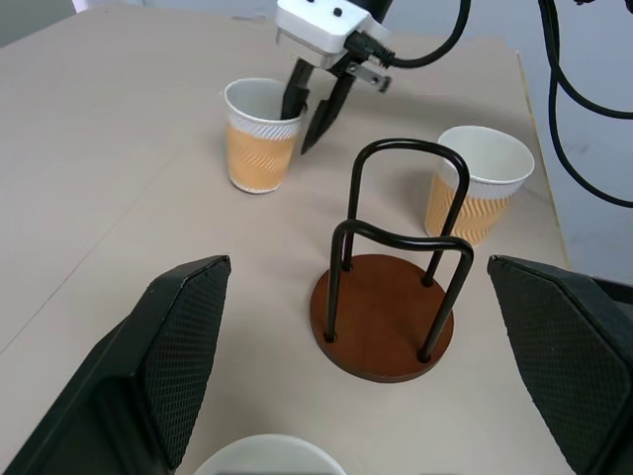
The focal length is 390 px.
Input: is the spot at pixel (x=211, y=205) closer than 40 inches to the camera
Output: Yep.
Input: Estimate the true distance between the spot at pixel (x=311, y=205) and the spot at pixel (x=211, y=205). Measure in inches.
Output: roughly 3.7 inches
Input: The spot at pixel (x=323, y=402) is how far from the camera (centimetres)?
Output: Maybe 25.0 centimetres.
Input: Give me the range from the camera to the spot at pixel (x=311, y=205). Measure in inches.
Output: Its depth is about 14.6 inches.
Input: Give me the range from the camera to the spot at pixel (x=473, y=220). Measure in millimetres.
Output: It's about 306 millimetres away.
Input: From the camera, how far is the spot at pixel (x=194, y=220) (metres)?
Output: The camera is 0.359 metres from the spot at pixel (x=194, y=220).
